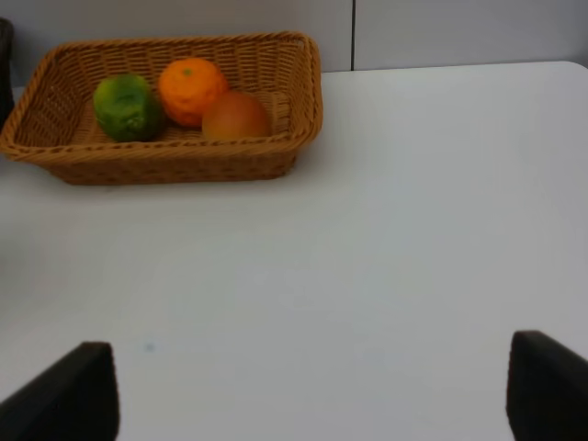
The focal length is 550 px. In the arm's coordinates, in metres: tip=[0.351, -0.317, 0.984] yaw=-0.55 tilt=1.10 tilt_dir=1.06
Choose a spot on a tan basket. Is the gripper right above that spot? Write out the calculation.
Tan basket: pixel (166, 159)
Where the gripper would land: below the image
Offset right in the image: about -0.132 m
Offset up in the image: about 0.307 m
Image right, in the arm's axes = (cos(yaw), sin(yaw)) = (cos(-0.55), sin(-0.55)) = (0.853, -0.523)
Image up, in the arm's axes = (-sin(yaw), cos(yaw)) = (0.523, 0.853)
Move = offset right * image right + offset up * image up = -0.132 * (0.853, -0.523) + 0.307 * (0.523, 0.853) = (0.048, 0.331) m
Target = tip + move = (0.351, -0.317) + (0.048, 0.331) = (0.399, 0.014) m
Distance to move = sqrt(0.048^2 + 0.331^2) = 0.334 m
Lined up (within 0.02 m)? 0.334 >= 0.02, so no
